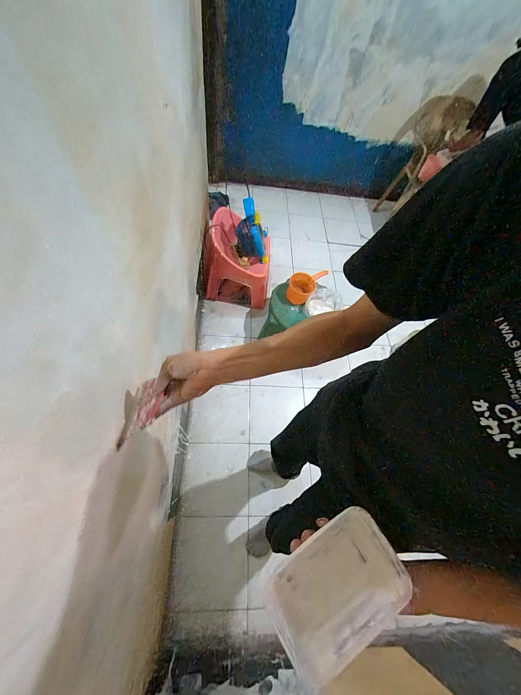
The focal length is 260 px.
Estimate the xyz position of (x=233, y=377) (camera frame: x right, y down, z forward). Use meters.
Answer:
(-0.042, 0.046, 0.406)

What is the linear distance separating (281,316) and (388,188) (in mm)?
1634

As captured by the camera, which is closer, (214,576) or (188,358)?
(188,358)

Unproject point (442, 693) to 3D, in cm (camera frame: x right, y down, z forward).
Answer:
(46.9, 88.6, 70.0)

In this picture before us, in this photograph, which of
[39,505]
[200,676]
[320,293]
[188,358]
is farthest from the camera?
[320,293]

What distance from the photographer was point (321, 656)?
320 mm

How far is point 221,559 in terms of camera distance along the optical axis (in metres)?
1.062

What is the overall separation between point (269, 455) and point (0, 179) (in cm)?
122.1

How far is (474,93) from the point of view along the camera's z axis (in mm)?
1642

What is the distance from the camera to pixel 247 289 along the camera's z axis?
58.59 inches

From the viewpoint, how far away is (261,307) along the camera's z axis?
63.83 inches

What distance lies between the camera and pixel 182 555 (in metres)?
1.036

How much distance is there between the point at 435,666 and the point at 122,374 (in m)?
1.144

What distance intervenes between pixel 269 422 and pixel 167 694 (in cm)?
86.0

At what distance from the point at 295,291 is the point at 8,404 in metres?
1.243

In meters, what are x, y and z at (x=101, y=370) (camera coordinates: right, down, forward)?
(-0.208, 0.029, 0.336)

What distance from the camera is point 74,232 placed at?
20.52 inches

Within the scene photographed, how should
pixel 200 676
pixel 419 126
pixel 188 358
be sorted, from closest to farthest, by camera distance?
pixel 188 358
pixel 200 676
pixel 419 126

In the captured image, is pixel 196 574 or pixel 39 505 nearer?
pixel 39 505

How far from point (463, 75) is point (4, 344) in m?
2.577

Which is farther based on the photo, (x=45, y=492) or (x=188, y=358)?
(x=188, y=358)

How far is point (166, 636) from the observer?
895 mm

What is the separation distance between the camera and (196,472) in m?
1.190
